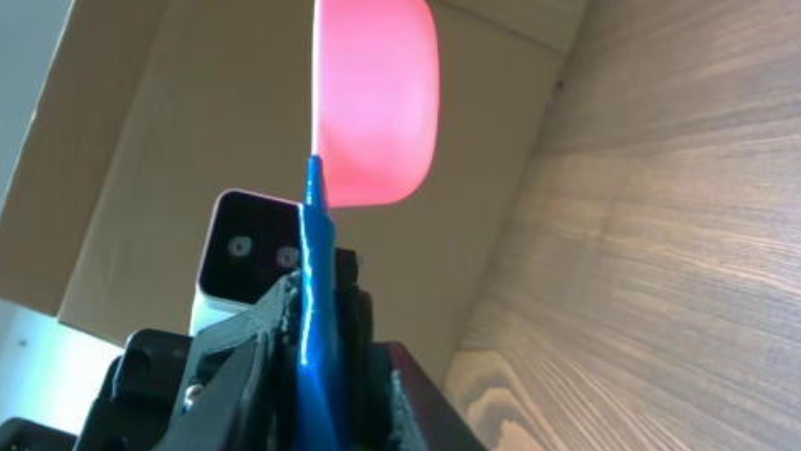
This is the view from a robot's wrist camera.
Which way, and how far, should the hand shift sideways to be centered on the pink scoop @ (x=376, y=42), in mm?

right by 12 millimeters

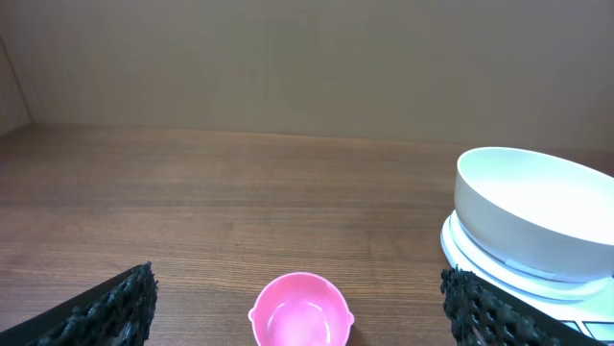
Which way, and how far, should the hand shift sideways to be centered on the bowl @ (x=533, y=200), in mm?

right by 266 millimeters

